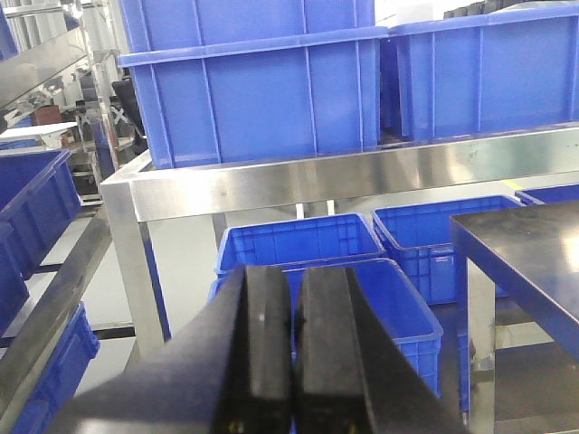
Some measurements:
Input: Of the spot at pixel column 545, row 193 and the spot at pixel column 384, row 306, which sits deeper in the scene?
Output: The spot at pixel column 545, row 193
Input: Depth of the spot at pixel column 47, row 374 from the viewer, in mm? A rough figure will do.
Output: About 1027 mm
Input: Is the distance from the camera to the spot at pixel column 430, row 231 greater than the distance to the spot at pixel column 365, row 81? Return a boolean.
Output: True
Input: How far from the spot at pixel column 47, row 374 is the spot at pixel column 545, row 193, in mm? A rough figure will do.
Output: About 1346 mm
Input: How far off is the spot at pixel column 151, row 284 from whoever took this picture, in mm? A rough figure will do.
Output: About 613 mm
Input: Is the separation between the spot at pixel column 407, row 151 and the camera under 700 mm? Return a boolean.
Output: True
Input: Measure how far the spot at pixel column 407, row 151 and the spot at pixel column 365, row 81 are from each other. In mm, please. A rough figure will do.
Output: About 111 mm
